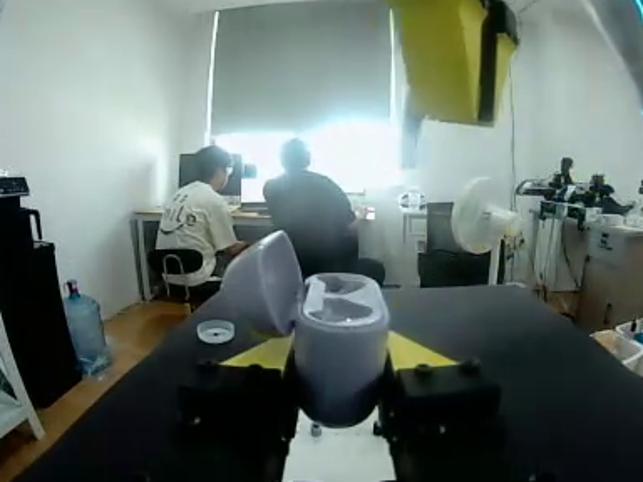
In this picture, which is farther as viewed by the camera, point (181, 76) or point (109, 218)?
point (181, 76)

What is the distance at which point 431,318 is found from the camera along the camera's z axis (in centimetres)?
59.5

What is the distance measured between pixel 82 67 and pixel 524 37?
137.15 inches

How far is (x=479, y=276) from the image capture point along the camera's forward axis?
1.610 m

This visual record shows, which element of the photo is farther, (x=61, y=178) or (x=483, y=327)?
(x=61, y=178)

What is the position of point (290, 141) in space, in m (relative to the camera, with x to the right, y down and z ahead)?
(-0.175, -0.551, 1.901)

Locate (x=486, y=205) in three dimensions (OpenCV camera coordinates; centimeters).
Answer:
(69.6, -14.0, 137.1)

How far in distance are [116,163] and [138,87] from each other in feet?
2.043

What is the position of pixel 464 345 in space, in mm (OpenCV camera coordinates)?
(213, 163, 487)

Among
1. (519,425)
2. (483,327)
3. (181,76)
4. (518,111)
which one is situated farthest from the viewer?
(181,76)

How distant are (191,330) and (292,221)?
1.355 meters

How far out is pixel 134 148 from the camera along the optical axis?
7.647 ft

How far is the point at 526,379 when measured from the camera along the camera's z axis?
373 millimetres

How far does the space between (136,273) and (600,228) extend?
3123 millimetres

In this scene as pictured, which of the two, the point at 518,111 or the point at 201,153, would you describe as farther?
the point at 518,111

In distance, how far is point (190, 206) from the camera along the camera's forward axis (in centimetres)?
178.1

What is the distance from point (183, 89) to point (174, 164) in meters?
0.713

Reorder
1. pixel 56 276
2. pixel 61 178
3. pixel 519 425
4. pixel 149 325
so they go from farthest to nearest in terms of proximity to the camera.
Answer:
1. pixel 149 325
2. pixel 61 178
3. pixel 56 276
4. pixel 519 425

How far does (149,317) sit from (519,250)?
2.807 m

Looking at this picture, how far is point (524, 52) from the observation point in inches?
93.85

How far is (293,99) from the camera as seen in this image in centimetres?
279.1

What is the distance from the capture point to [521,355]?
43.1cm

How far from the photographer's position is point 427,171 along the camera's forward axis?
2.755 metres
